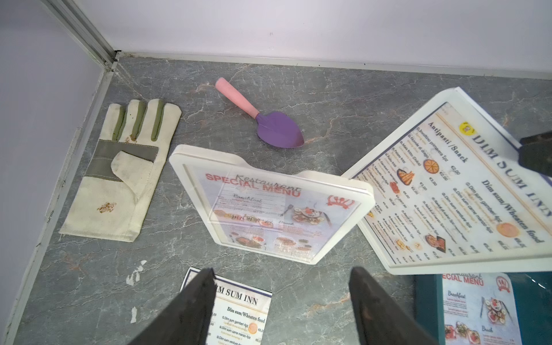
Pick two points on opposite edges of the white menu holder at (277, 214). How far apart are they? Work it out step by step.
Real span ≈ 16.9 cm
Edges: (186, 191), (354, 226)
Span in the image = √((354 - 186)² + (226 - 191)²) = 172 px
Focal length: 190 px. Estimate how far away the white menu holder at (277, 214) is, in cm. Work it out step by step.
Distance = focal length · real span / span in the image = 190 · 16.9 / 172 = 18.7 cm
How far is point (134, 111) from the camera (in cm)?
39.6
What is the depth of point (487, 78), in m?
0.47
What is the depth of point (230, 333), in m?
0.29
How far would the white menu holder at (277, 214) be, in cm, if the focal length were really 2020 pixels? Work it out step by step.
Distance = focal length · real span / span in the image = 2020 · 16.9 / 172 = 198.5 cm
